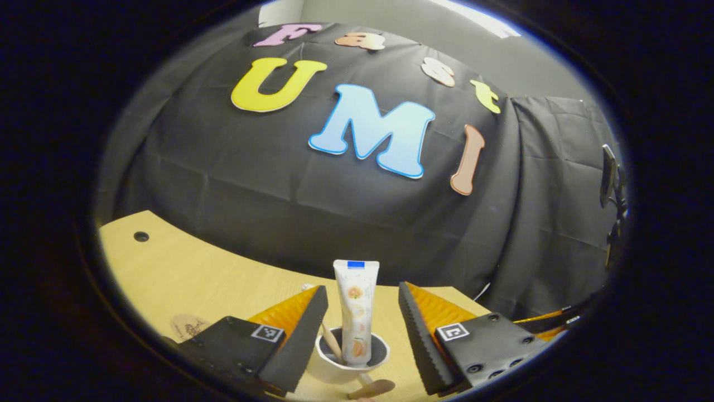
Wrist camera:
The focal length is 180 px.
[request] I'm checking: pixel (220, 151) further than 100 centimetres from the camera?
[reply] no
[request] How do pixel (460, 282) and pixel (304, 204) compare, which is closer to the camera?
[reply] pixel (304, 204)
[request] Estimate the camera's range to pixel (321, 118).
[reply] 57.8 centimetres
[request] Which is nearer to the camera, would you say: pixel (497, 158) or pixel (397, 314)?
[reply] pixel (397, 314)
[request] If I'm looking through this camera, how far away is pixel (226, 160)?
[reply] 49.8 centimetres
